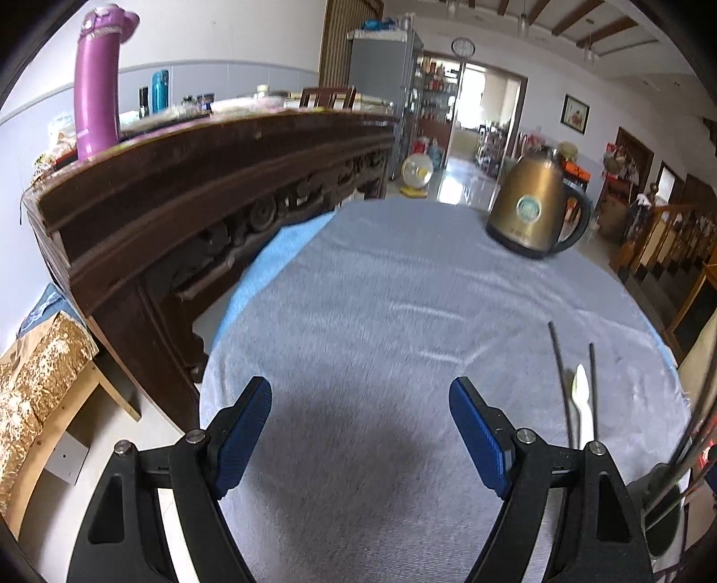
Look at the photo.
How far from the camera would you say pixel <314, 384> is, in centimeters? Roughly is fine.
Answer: 24 cm
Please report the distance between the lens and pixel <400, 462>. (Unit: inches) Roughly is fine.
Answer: 8 in
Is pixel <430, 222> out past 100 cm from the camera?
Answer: nope
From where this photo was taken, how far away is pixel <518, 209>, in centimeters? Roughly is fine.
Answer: 45 cm
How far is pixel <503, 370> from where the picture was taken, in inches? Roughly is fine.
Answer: 11 in
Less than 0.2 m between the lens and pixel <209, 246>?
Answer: nope
